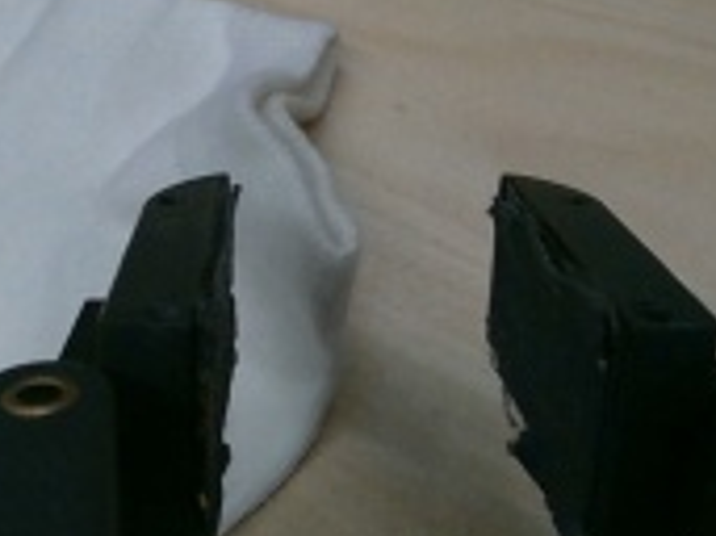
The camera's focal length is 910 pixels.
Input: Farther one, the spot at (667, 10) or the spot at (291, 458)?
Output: spot at (667, 10)
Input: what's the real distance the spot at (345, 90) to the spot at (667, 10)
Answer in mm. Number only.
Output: 56
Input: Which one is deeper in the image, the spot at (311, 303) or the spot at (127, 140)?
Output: spot at (127, 140)
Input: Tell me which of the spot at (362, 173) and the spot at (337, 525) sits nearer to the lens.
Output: spot at (337, 525)
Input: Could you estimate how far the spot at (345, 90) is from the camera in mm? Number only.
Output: 152
